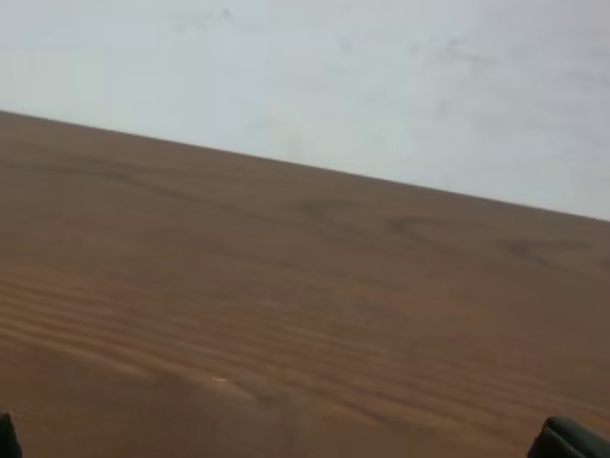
The real-world distance between point [149, 91] and point [545, 359] is approximately 48.6 cm.
Measured point to point, point [168, 443] and point [132, 450] are 1.9 cm apart.
The depth of point [168, 443] is 28.8 cm.
